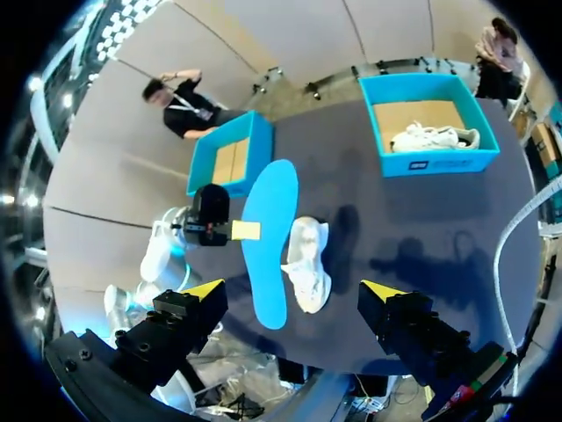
What's the camera's distance to the spot at pixel (213, 114) (feet)? Round it. Use a full sentence.
The spot at pixel (213, 114) lies at roughly 5 feet from the camera.
Find the distance between the spot at pixel (249, 81) and the camera. (in feet) Round it. Use a full sentence.
From the viewpoint of this photo, the spot at pixel (249, 81) is 6 feet away.
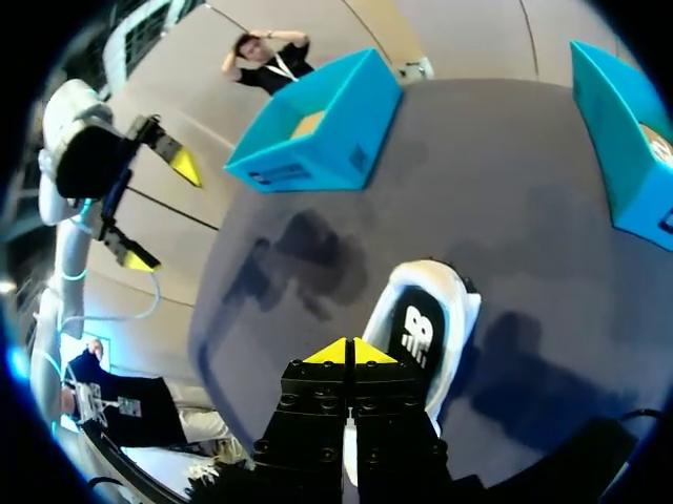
What's the camera's distance to the spot at pixel (308, 117) (feet)? Round it. Use a full sentence.
The spot at pixel (308, 117) lies at roughly 2 feet from the camera.
